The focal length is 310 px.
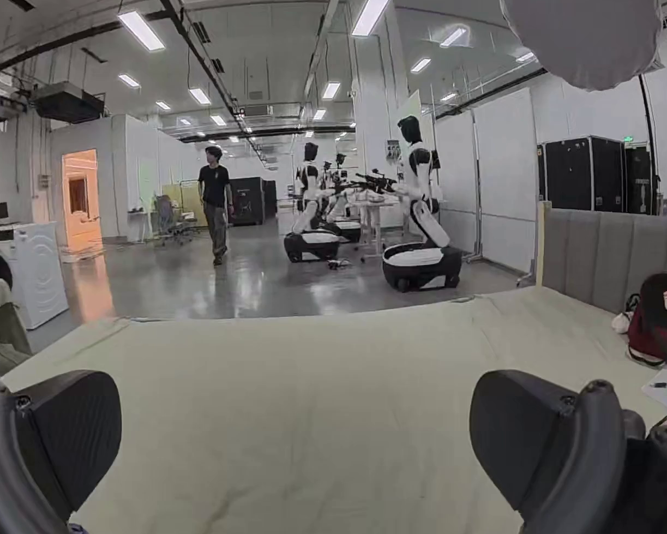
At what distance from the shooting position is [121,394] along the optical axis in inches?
24.36

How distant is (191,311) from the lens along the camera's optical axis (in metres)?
2.473

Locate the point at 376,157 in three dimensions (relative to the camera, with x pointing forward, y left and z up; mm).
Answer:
(5786, -878, 2110)

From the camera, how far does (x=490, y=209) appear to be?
124.38 inches

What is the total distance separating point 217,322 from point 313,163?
10.307 ft

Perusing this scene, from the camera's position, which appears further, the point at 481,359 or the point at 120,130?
the point at 120,130

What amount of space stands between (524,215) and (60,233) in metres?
8.866

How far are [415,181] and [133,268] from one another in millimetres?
3946

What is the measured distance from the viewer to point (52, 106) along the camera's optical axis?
12.836 feet

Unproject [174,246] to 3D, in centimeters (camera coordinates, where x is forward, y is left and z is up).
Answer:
(555.1, 312.0, 33.5)

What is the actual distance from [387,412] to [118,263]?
497.9 cm

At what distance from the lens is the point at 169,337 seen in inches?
37.65

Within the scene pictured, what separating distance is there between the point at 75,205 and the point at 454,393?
8.406 meters

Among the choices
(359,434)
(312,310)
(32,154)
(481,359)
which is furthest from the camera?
(32,154)

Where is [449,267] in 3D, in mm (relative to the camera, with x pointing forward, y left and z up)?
(2635, -1024, -20)

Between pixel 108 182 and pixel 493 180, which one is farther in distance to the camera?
pixel 108 182

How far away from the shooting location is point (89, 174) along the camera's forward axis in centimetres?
559.0

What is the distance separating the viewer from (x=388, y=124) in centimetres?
567.2

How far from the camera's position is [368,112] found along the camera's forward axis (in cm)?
562.0

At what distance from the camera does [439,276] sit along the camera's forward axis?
8.726ft

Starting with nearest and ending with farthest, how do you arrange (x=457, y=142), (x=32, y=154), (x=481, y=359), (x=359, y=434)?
(x=359, y=434) → (x=481, y=359) → (x=457, y=142) → (x=32, y=154)

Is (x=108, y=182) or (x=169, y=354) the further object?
(x=108, y=182)

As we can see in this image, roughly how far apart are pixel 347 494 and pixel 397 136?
6.226m
